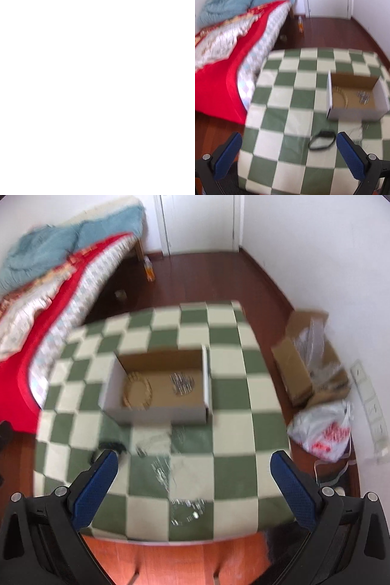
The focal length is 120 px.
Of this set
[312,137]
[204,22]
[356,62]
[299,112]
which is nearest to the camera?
[312,137]

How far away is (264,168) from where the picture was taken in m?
0.264

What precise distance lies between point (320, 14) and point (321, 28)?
0.665m

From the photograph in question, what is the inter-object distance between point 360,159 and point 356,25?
237.5 centimetres

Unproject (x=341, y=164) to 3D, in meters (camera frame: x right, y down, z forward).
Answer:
(0.131, 0.174, 0.245)

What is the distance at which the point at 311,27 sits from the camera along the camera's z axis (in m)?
1.580

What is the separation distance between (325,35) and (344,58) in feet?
3.942

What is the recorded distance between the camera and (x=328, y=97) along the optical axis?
293 millimetres

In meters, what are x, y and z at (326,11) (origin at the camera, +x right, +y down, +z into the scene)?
(0.682, -1.697, 1.744)

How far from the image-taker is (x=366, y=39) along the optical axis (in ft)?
4.247

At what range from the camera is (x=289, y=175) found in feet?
0.813

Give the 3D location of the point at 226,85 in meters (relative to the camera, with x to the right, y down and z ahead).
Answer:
(-0.278, -0.051, 0.425)

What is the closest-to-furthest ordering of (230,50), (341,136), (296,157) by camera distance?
1. (341,136)
2. (296,157)
3. (230,50)

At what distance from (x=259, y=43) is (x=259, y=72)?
8.36 inches

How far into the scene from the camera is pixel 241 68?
1.488ft

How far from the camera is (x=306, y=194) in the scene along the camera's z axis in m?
0.213

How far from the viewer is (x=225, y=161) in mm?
67

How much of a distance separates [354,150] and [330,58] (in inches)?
17.96

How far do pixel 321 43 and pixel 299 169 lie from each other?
4.592 feet

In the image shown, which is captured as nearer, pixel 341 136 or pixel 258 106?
pixel 341 136

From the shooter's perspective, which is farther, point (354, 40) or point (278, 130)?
point (354, 40)

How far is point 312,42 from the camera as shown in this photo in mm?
1323

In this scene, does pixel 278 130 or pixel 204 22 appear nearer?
pixel 278 130
